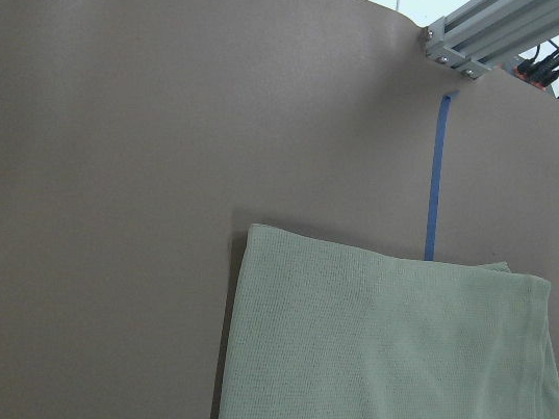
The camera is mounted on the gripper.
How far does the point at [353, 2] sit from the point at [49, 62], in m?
0.260
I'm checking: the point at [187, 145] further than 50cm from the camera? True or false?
false
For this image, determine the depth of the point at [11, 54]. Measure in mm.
301
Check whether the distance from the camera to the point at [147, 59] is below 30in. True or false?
true
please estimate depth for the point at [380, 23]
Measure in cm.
43.8
